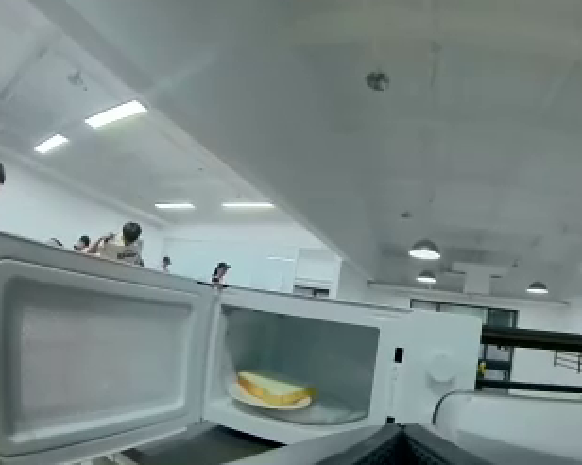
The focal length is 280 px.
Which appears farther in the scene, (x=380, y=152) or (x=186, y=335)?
(x=380, y=152)

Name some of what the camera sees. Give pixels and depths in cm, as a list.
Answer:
- white microwave (426, 361): 30.6 cm

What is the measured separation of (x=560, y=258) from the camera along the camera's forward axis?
373.9 cm

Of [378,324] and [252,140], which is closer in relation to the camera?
[378,324]

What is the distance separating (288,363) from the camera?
2.183 ft

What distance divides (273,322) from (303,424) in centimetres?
30.1

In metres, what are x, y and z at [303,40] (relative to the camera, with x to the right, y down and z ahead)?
(0.010, -1.917, 2.770)

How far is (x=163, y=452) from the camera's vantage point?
14.36 inches

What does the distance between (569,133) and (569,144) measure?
0.568 feet

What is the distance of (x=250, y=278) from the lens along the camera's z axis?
5.774 m

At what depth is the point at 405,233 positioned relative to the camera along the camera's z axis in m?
5.300

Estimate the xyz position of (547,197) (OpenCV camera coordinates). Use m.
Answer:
(3.559, -0.696, 3.061)

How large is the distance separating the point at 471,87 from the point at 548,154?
1.372m

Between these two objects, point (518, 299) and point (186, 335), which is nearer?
point (186, 335)

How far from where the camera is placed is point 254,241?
6.042m

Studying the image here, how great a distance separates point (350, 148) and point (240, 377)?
3.808m

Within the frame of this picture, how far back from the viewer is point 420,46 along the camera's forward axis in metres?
2.356

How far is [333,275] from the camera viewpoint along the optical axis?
559.4cm
